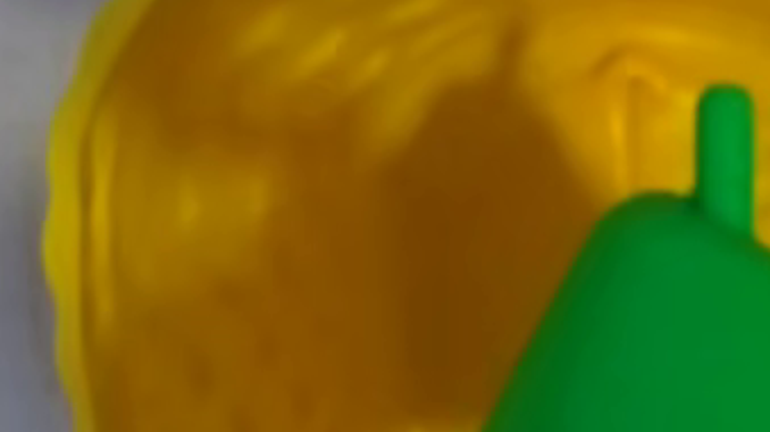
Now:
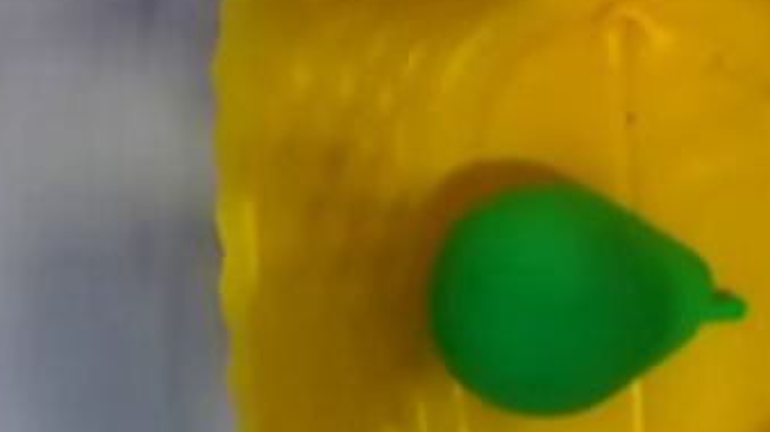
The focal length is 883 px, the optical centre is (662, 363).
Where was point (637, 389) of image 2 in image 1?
out of view
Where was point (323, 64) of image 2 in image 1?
[208, 193]
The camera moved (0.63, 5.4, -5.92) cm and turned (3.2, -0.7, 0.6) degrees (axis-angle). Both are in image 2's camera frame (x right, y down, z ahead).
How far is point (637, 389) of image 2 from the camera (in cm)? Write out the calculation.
Same point in image 1: out of view, so can't triangulate
Depth by eye: about 29.9 cm
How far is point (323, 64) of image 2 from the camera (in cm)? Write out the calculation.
Same point in image 1: (208, 193)
Lens distortion: too large to triangulate
Depth by eye: about 20.1 cm
